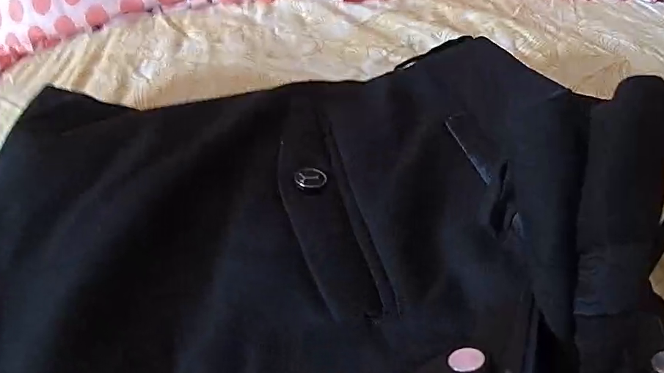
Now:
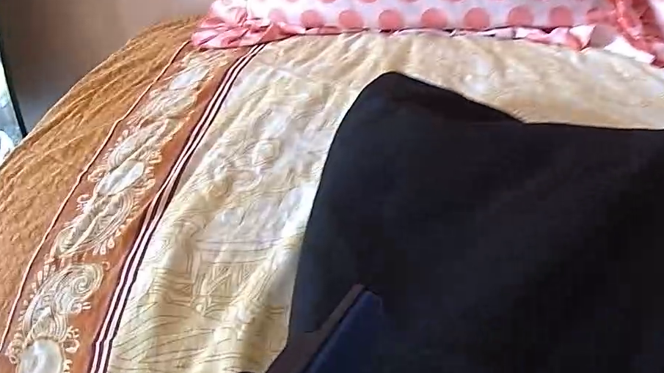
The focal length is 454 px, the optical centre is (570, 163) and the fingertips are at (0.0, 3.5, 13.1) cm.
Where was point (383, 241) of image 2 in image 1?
out of view
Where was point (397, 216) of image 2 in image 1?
[10, 250]
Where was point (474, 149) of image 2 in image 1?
[77, 159]
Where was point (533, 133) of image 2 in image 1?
[133, 124]
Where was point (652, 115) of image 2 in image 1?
[318, 62]
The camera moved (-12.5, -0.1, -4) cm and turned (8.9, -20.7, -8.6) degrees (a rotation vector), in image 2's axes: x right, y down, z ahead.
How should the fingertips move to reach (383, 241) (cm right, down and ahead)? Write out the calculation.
In image 1: out of view, so can't triangulate
Depth ≈ 18.1 cm
Right of the camera ≈ -8.0 cm
Down from the camera ≈ 3.3 cm
Offset = (right, down, depth) - fingertips = (-8.0, 3.3, 18.1) - (0.0, 3.5, 13.1) = (-8.0, -0.2, 5.0) cm
Is that point where the fingertips would close? no
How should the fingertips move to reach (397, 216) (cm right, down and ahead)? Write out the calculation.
In image 1: (10, 250)
Lens distortion: too large to triangulate
Depth ≈ 19.2 cm
Right of the camera ≈ -7.8 cm
Down from the camera ≈ 2.4 cm
Offset = (right, down, depth) - fingertips = (-7.8, 2.4, 19.2) - (0.0, 3.5, 13.1) = (-7.8, -1.1, 6.1) cm
Is that point where the fingertips would close? no
